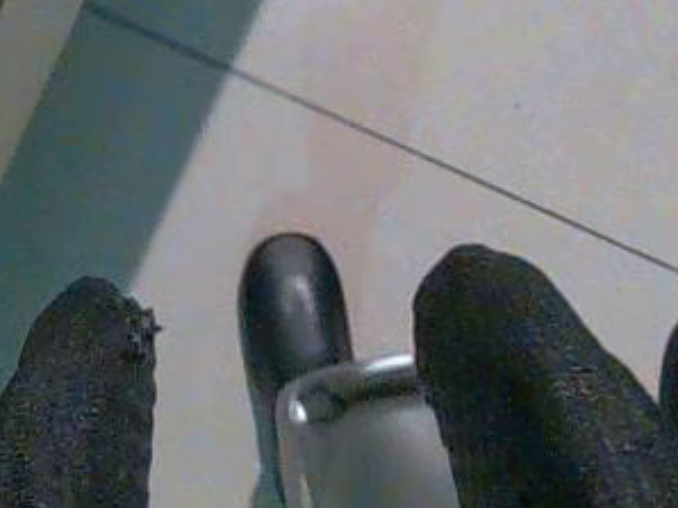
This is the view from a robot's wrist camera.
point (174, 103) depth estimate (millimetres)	638
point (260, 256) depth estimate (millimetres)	631
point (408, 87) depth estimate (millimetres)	657
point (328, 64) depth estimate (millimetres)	650
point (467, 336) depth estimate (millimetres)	82
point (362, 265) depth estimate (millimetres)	652
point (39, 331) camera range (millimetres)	94
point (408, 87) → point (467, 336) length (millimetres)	588
